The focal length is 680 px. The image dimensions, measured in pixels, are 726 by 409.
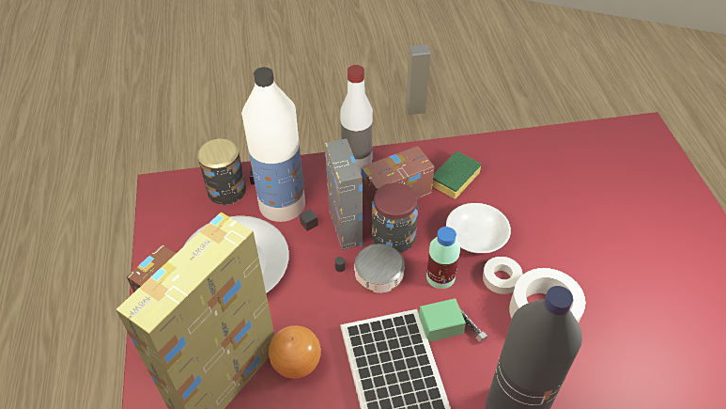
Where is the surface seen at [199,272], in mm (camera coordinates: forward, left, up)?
(815, 198, -82)

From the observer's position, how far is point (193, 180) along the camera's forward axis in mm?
1327

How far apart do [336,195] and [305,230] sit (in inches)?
5.63

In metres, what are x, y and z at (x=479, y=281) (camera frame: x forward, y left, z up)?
(1.169, -0.201, -0.133)

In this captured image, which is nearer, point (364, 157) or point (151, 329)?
point (151, 329)

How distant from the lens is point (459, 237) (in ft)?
4.024

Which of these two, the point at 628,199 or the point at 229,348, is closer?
the point at 229,348

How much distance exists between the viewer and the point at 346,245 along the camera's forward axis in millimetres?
1207

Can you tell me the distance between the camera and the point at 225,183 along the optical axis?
1.237 m

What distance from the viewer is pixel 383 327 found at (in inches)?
43.04

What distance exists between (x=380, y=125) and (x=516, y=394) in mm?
1863

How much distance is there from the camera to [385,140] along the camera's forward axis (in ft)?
8.569

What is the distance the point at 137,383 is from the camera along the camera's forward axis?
3.437 feet

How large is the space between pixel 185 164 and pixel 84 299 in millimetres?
638

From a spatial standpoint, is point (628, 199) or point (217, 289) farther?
point (628, 199)

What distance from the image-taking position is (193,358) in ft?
2.865

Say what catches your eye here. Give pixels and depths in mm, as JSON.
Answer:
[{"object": "box", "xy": [345, 193], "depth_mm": 1100}, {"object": "sponge", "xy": [455, 174], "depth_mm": 1298}, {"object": "block", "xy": [441, 320], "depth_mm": 1077}, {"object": "can", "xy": [379, 268], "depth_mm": 1145}]

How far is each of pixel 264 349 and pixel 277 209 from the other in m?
0.284
